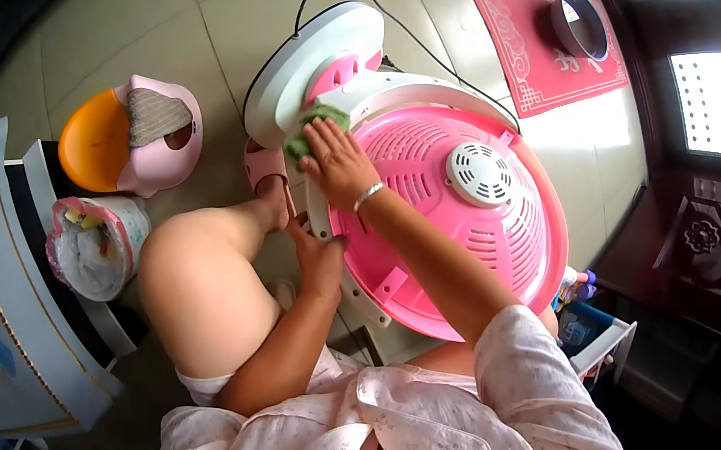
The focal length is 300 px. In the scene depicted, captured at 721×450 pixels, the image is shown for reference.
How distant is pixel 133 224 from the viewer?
0.556m

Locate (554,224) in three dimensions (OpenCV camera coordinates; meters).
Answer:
(0.416, 0.001, 0.553)

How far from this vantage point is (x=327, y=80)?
484 millimetres

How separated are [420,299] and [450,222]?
0.128 m

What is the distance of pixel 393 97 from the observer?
0.551 meters

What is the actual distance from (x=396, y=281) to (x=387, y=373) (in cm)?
14.3

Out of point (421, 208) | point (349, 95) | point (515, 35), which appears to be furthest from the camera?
point (515, 35)

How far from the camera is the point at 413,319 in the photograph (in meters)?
0.458

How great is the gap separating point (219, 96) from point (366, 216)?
1.770 ft

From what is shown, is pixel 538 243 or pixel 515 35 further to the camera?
pixel 515 35

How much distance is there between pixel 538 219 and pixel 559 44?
906 millimetres

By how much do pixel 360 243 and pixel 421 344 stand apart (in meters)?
0.634

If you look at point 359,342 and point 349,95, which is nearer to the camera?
point 349,95

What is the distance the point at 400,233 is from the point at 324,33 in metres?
0.348

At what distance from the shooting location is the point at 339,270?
384 mm

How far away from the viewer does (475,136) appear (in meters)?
0.508

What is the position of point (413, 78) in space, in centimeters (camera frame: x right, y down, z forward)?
(10.5, -29.6, 55.4)

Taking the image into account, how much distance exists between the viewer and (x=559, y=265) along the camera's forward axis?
513 mm

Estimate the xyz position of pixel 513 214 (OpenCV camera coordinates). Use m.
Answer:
(0.247, -0.017, 0.445)

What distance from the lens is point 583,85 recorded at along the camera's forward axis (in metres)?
0.934

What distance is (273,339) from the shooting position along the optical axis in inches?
13.12

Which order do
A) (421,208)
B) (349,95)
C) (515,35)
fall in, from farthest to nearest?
(515,35), (349,95), (421,208)

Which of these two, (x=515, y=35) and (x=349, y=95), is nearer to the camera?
(x=349, y=95)
